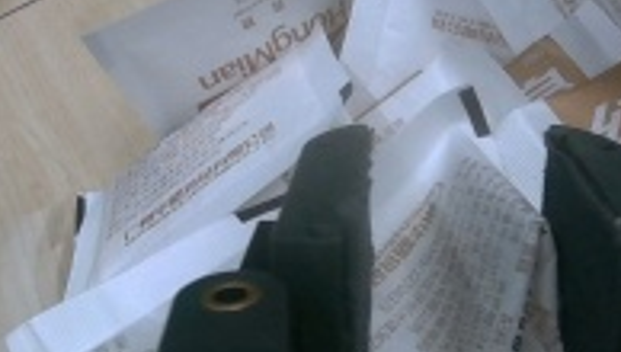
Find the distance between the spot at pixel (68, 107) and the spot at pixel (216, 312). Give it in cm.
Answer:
11.3 centimeters
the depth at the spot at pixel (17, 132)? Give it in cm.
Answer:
15.8 centimeters
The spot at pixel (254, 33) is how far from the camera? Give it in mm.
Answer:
153 millimeters
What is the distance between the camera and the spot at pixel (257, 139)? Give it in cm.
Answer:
13.2 centimeters
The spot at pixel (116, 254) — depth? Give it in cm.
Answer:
13.0 centimeters
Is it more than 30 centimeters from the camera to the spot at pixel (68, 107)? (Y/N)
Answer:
N
